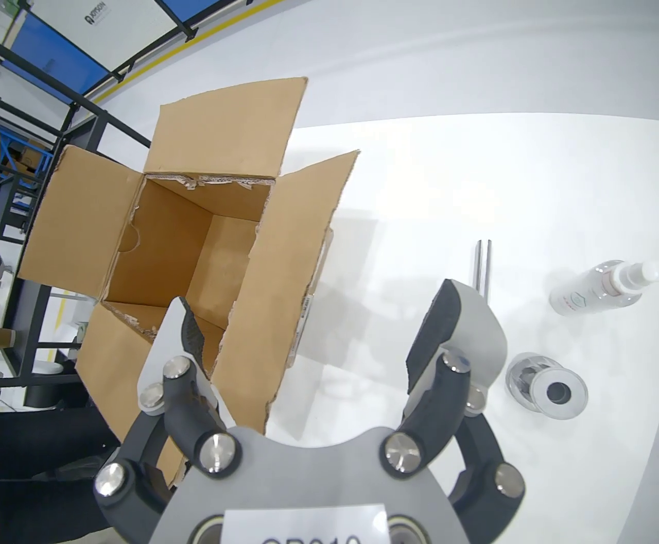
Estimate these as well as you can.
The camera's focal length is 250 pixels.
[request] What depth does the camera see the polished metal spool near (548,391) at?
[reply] 21.3 cm.
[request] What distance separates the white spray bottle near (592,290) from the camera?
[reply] 19.1 cm.
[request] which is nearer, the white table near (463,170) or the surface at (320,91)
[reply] The white table near (463,170).
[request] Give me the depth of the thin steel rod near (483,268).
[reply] 30.6 cm.
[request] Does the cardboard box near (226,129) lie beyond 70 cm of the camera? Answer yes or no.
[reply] No.
